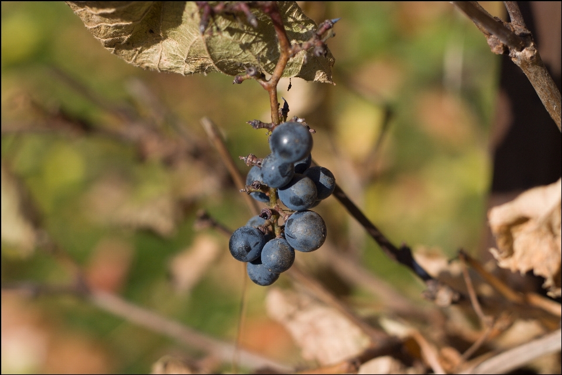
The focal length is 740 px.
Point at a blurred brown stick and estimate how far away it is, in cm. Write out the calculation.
Pixel: (228, 160)
Edges: (204, 117), (257, 214)
Apparent size = sqrt((257 - 204)**2 + (214 - 117)**2) = 111 px
True size ~ 4.2 cm
Distance = focal length * true size / apparent size = 740 * 4.2 / 111 = 28.0 cm
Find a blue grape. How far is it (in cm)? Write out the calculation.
Pixel: (291, 141)
Edges: (269, 140), (311, 143)
Apparent size = sqrt((311 - 269)**2 + (143 - 140)**2) = 42 px
True size ~ 1.2 cm
Distance = focal length * true size / apparent size = 740 * 1.2 / 42 = 21.1 cm
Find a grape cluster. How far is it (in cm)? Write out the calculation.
Pixel: (294, 195)
Edges: (262, 285), (303, 126)
Apparent size = sqrt((303 - 262)**2 + (285 - 126)**2) = 164 px
True size ~ 4.8 cm
Distance = focal length * true size / apparent size = 740 * 4.8 / 164 = 21.7 cm
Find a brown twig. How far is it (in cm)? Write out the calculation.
Pixel: (396, 251)
Edges: (334, 192), (455, 300)
Apparent size = sqrt((455 - 334)**2 + (300 - 192)**2) = 162 px
True size ~ 5.8 cm
Distance = focal length * true size / apparent size = 740 * 5.8 / 162 = 26.5 cm
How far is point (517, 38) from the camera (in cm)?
21.4
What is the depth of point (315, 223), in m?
0.214
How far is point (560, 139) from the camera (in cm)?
28.6
